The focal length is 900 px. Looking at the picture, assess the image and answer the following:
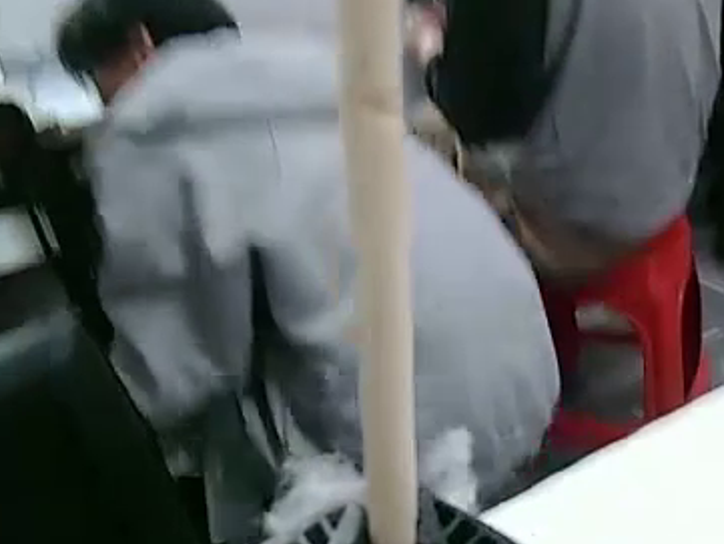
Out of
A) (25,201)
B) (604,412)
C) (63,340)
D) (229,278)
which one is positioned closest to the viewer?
(63,340)

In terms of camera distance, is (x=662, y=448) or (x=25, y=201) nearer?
(x=662, y=448)

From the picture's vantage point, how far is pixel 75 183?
1097mm

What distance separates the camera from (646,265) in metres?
1.270

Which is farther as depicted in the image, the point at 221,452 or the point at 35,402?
the point at 221,452

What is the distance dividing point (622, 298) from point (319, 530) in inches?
48.58

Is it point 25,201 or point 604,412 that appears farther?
point 604,412

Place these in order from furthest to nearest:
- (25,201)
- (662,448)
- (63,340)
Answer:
(25,201)
(662,448)
(63,340)

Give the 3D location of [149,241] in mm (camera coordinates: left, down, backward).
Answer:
(150, -20, -660)

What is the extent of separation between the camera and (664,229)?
4.053 ft

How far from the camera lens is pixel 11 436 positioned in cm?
45.3

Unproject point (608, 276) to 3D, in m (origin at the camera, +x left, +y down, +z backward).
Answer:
(-0.357, 0.005, -1.292)

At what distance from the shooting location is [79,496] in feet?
1.654

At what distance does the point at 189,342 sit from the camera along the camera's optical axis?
2.225ft

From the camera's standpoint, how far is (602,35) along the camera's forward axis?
97.8 cm

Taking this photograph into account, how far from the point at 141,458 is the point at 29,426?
2.99 inches

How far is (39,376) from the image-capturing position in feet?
1.408

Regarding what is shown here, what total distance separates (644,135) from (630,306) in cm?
31.8

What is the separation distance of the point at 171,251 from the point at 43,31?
1.322 m

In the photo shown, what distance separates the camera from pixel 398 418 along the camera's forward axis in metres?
0.119

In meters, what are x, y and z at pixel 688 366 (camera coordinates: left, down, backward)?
(-0.506, 0.145, -1.362)

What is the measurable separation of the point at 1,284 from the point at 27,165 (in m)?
0.138

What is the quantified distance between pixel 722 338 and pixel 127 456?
4.927ft
